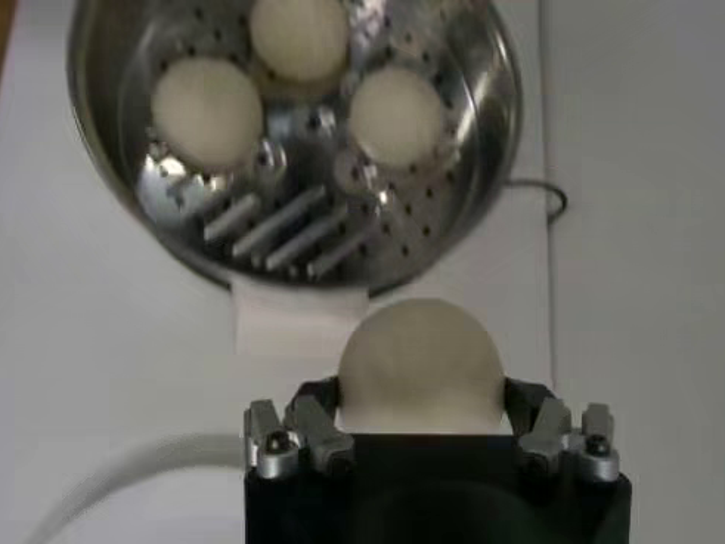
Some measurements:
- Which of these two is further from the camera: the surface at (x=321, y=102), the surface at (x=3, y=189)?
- the surface at (x=3, y=189)
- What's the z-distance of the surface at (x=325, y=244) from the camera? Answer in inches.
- 14.9 inches, roughly.
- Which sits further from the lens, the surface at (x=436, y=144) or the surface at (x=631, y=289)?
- The surface at (x=631, y=289), I'd say.
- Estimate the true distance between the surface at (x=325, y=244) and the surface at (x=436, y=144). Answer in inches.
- Looks like 4.7 inches.
